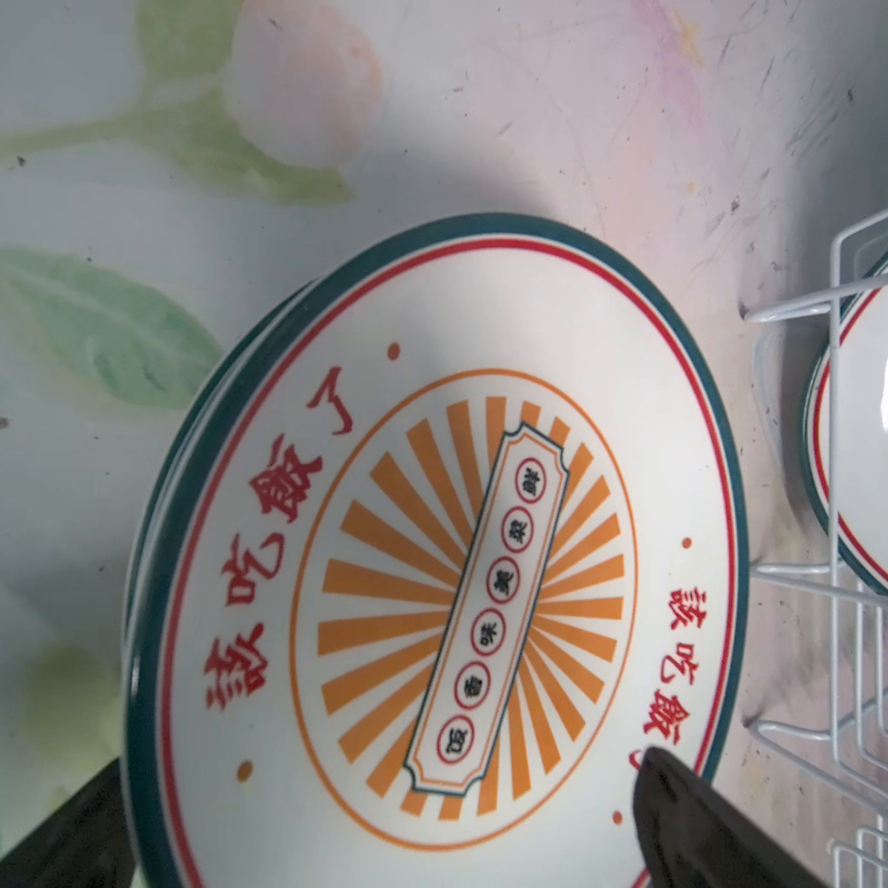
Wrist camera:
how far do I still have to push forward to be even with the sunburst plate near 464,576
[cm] 4.1 centimetres from the fingertips.
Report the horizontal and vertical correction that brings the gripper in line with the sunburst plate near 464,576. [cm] You'd go 2.1 centimetres right and 1.2 centimetres up.
